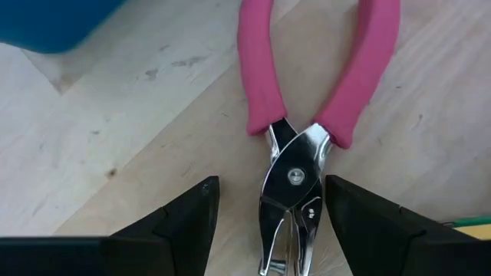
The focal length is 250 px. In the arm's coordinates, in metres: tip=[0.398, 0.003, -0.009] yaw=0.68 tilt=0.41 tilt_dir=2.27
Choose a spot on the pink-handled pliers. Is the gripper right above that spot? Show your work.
Pink-handled pliers: pixel (295, 165)
Going straight down, the gripper lands at: (270, 183)
Offset right in the picture ≈ 0.009 m
Offset up in the picture ≈ 0.008 m
Picture right, in the arm's axes = (cos(yaw), sin(yaw)) = (cos(0.68), sin(0.68)) = (0.778, 0.629)
Picture up, in the arm's axes = (-sin(yaw), cos(yaw)) = (-0.629, 0.778)
Move = offset right × picture right + offset up × picture up = 0.009 × (0.778, 0.629) + 0.008 × (-0.629, 0.778) = (0.002, 0.012) m
New position = tip + move = (0.398, 0.003) + (0.002, 0.012) = (0.400, 0.015) m
Length of the move = √(0.002² + 0.012²) = 0.012 m
Lined up (within 0.02 m)? 0.012 < 0.02, so yes
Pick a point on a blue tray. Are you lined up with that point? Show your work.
Blue tray: pixel (53, 22)
Going straight down, the gripper lands at: (270, 183)
Offset right in the picture ≈ -0.090 m
Offset up in the picture ≈ 0.067 m
Picture right, in the arm's axes = (cos(yaw), sin(yaw)) = (cos(0.68), sin(0.68)) = (0.778, 0.629)
Picture up, in the arm's axes = (-sin(yaw), cos(yaw)) = (-0.629, 0.778)
Move = offset right × picture right + offset up × picture up = -0.090 × (0.778, 0.629) + 0.067 × (-0.629, 0.778) = (-0.112, -0.004) m
New position = tip + move = (0.398, 0.003) + (-0.112, -0.004) = (0.286, -0.001) m
Length of the move = √((-0.112)² + (-0.004)²) = 0.112 m
Lined up (within 0.02 m)? 0.112 ≥ 0.02, so no
